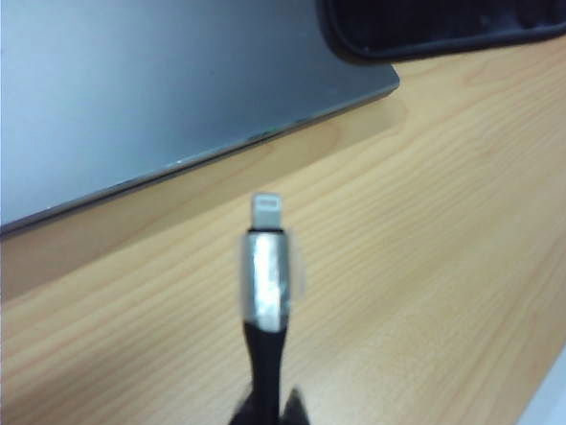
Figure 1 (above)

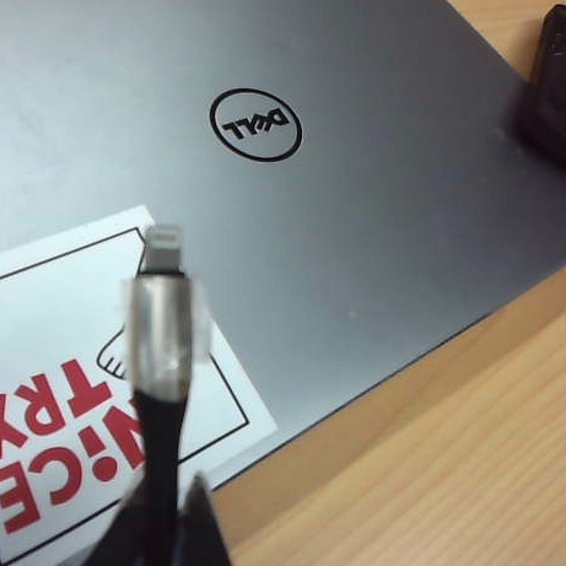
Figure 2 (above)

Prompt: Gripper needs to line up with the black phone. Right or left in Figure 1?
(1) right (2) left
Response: 1

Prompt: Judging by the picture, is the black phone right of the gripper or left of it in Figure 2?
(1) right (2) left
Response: 1

